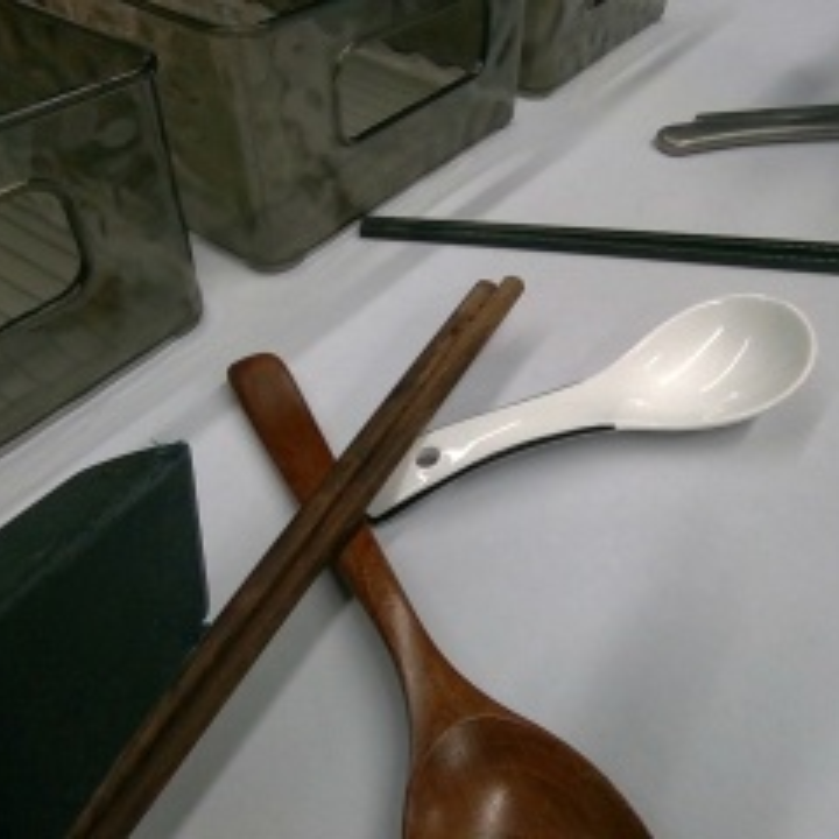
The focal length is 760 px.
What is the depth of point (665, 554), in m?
0.187
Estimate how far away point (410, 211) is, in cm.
27.7
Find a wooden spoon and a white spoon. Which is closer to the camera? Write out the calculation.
Wooden spoon: pixel (501, 784), depth ~ 13.6 cm
White spoon: pixel (718, 365), depth ~ 21.7 cm
Depths: 13.6 < 21.7
Answer: wooden spoon
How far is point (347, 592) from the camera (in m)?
0.173
